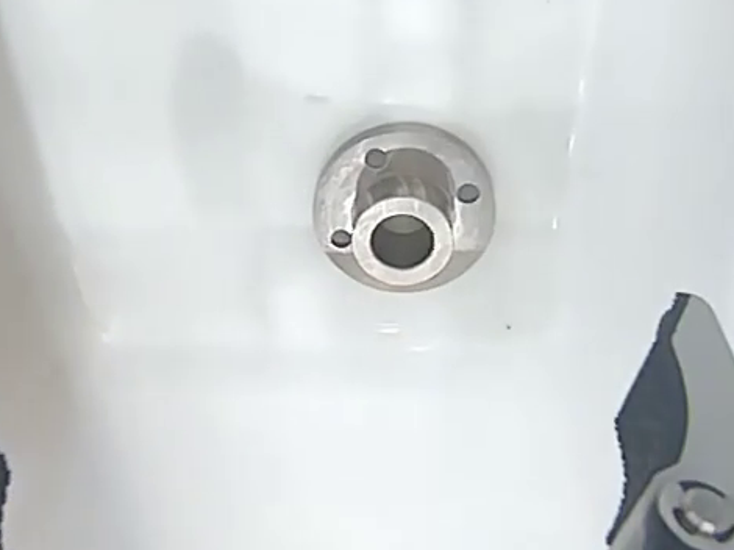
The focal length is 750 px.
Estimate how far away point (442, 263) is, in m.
0.219
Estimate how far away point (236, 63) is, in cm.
22.2
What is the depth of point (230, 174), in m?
0.241
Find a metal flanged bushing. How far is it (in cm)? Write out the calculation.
Position in the image: (408, 200)
Endpoints: (314, 213), (493, 201)
Size in the image = sqrt((493 - 314)^2 + (213 - 201)^2) = 179 px
True size ≈ 5.5 cm
Distance = focal length * true size / size in the image = 750 * 5.5 / 179 = 23.0 cm
